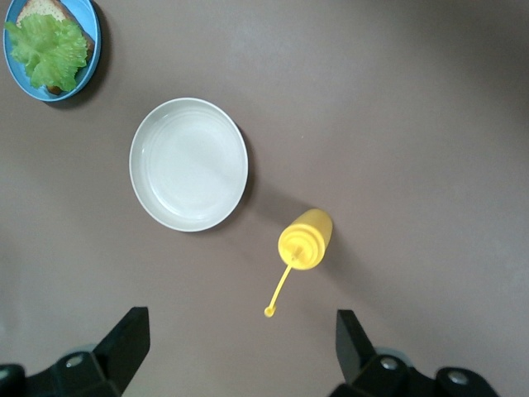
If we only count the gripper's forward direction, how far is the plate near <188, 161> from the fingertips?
Around 34 centimeters forward.

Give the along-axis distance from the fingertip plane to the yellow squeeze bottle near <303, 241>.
Around 15 centimeters to go.

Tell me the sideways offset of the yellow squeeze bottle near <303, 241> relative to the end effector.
Roughly 5 centimeters to the right for the yellow squeeze bottle near <303, 241>.

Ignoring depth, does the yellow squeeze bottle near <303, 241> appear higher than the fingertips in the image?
Yes.

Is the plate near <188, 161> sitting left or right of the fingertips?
The answer is left.

